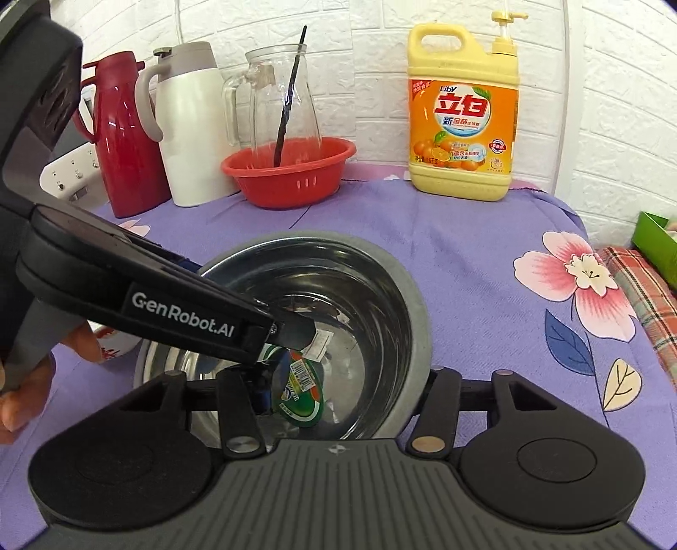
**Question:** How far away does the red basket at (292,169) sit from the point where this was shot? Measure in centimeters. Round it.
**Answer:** 33 cm

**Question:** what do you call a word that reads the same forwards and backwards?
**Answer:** it's called a palindrome, like "level".

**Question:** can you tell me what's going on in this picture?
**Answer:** a hand-held gripper is at a tilted metal bowl on a purple floral tablecloth, with flasks, a glass pitcher in a red basin and a big yellow pump bottle along a white brick-patterned wall.

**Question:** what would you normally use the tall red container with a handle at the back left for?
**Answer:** keeping drinks hot

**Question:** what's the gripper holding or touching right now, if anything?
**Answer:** a shiny metal bowl

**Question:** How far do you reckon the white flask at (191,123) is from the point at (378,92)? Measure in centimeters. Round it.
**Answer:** 28 cm

